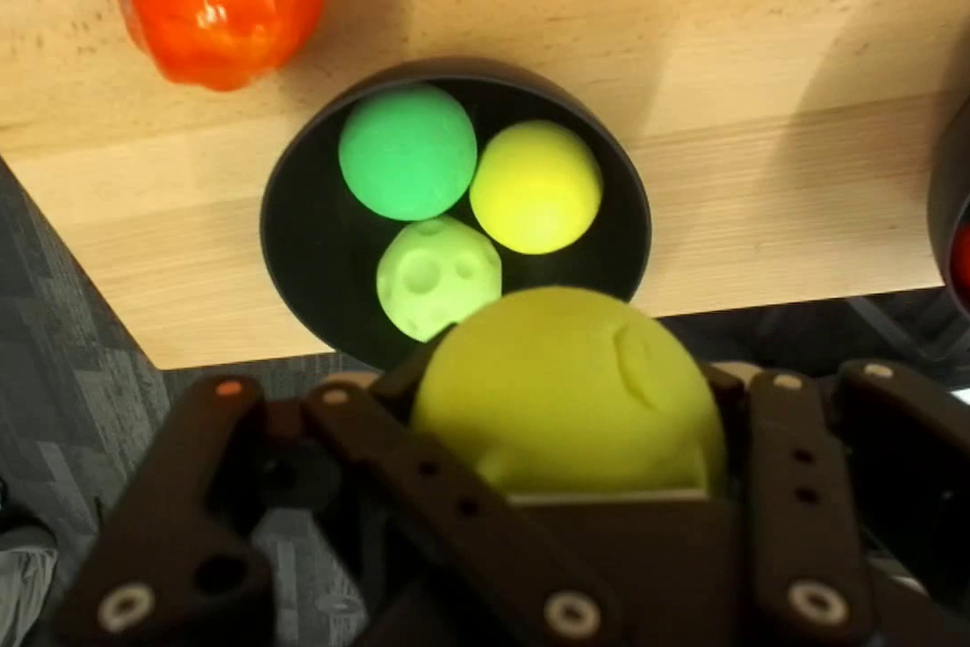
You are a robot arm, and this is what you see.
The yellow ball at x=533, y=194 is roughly 5.5 centimetres across.
